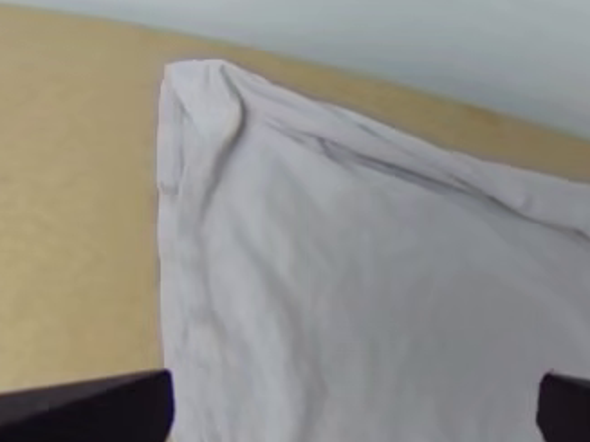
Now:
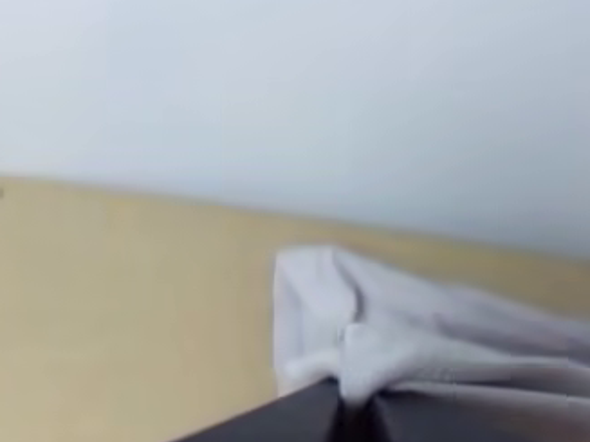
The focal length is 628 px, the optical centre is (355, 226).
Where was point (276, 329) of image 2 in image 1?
[159, 139]
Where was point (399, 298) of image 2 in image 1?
[283, 114]
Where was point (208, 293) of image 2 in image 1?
[96, 100]
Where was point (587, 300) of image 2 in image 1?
[470, 140]
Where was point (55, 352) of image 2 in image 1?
out of view
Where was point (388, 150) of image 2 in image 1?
out of view
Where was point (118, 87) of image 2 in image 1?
out of view
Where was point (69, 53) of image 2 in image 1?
out of view
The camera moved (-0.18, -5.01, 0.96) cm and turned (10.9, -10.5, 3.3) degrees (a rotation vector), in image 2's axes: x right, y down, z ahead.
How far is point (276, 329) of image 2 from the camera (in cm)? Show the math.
Same point in image 1: (159, 139)
Lens distortion: too large to triangulate
Estimated depth: about 45.4 cm
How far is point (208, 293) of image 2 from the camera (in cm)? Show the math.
Same point in image 1: (96, 100)
Lens distortion: too large to triangulate
Estimated depth: about 46.9 cm
